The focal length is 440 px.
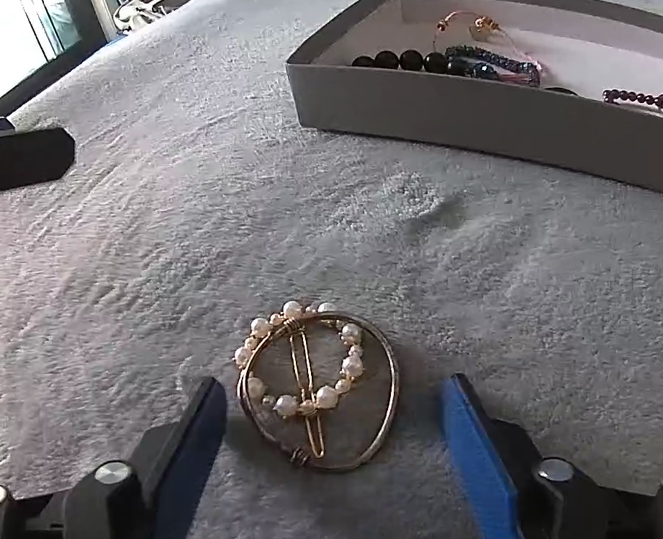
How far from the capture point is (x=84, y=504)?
60 millimetres

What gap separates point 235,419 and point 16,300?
0.426 feet

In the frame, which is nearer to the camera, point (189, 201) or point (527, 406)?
point (527, 406)

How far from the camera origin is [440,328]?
13.2cm

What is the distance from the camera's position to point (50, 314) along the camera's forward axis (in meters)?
0.158

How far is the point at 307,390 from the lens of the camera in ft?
0.407

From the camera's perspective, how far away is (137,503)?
65 millimetres

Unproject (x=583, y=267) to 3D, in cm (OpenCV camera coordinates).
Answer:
(8.8, -0.1, 13.7)

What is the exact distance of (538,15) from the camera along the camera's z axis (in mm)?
267

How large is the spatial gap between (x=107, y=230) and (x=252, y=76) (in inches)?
5.87

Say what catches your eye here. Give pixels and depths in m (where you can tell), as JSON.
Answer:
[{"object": "black bead bracelet", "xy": [407, 59]}, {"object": "grey blanket", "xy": [263, 207], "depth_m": 0.182}, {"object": "plain metal hoop", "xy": [384, 418]}]

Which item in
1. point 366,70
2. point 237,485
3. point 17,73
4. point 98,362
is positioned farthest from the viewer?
point 17,73

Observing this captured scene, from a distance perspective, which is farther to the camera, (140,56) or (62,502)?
(140,56)

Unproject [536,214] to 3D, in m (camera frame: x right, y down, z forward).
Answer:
(0.079, -0.021, 0.156)

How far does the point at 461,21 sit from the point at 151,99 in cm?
23.9

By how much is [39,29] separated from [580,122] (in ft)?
6.916

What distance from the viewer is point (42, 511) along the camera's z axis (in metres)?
0.062

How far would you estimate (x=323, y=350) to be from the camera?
0.435 ft
